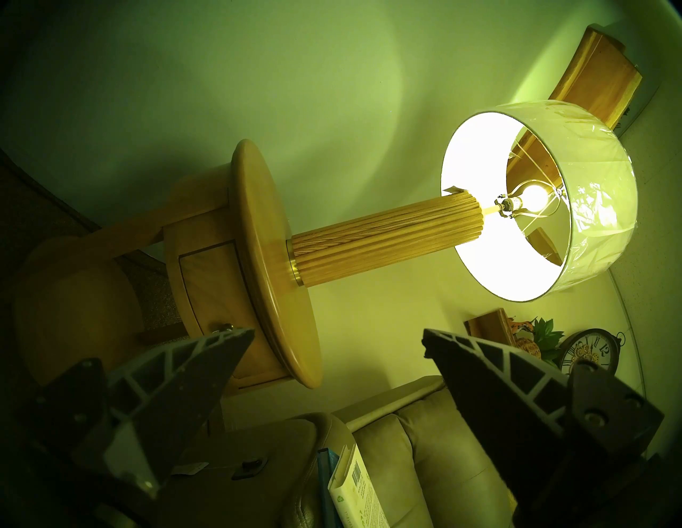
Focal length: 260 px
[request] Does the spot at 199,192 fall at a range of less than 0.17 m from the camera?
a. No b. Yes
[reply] a.
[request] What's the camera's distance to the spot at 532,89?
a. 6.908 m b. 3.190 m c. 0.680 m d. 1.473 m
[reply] c.
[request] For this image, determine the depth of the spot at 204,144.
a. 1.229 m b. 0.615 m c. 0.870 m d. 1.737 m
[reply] b.
